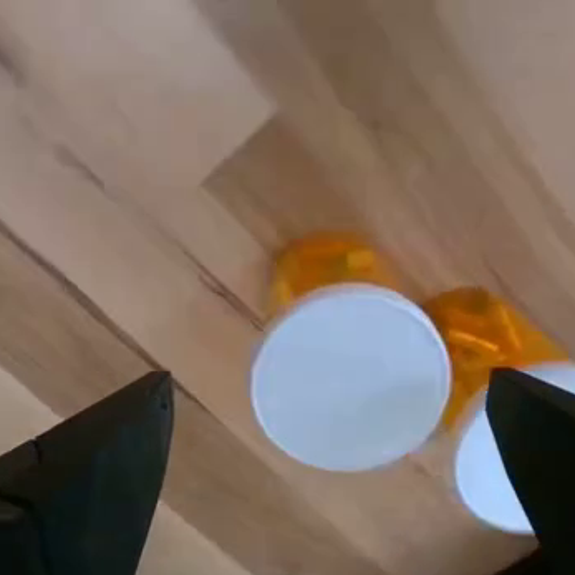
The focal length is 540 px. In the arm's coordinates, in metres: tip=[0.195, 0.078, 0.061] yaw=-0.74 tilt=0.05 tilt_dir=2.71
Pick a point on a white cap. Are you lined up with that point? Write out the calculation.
White cap: at (352, 362)
Where the gripper would land: (339, 367)
Offset right in the picture ≈ 0.003 m
Offset up in the picture ≈ 0.001 m
Picture right, in the arm's axes = (cos(yaw), sin(yaw)) = (cos(-0.74), sin(-0.74)) = (0.738, -0.674)
Picture up, in the arm's axes = (-sin(yaw), cos(yaw)) = (0.674, 0.738)
Move = offset right × picture right + offset up × picture up = 0.003 × (0.738, -0.674) + 0.001 × (0.674, 0.738) = (0.003, -0.001) m
Target = tip + move = (0.195, 0.078) + (0.003, -0.001) = (0.198, 0.077) m
Length of the move = √(0.003² + (-0.001)²) = 0.003 m
Lined up (within 0.02 m)? 0.003 < 0.02, so yes
